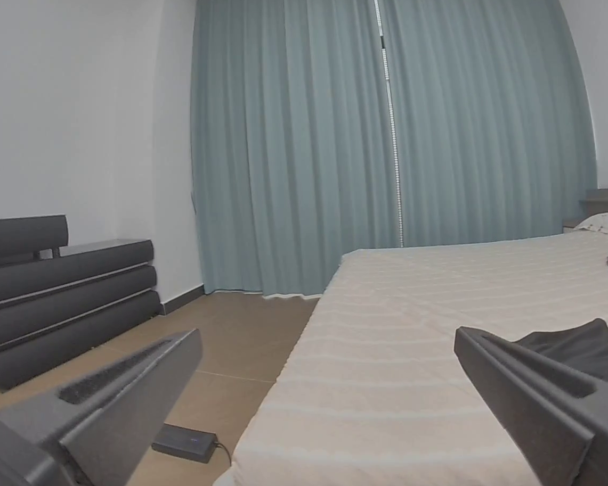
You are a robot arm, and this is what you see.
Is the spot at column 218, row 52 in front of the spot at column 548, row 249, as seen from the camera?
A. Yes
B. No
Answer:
B
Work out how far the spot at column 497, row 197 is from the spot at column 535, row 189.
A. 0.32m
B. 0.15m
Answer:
A
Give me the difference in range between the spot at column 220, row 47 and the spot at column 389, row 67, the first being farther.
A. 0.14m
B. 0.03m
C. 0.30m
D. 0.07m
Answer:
C
